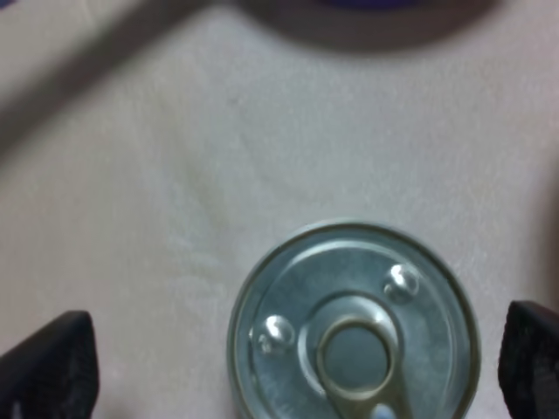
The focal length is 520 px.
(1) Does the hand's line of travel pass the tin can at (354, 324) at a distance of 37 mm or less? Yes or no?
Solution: Yes.
